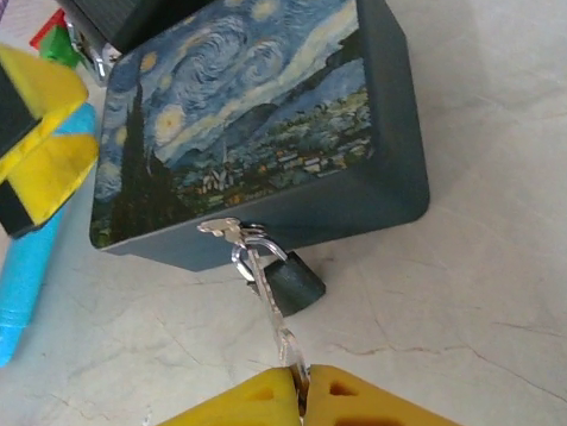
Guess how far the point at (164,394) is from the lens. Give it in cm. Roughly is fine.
29 cm

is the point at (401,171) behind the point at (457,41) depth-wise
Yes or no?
no

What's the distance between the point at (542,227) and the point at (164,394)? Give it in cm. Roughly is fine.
24 cm

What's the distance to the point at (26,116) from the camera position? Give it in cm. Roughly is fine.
19 cm

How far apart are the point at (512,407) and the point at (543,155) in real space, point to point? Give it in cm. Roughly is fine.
11 cm

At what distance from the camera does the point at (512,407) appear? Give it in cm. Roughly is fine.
19 cm

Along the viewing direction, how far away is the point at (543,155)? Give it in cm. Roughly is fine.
21 cm

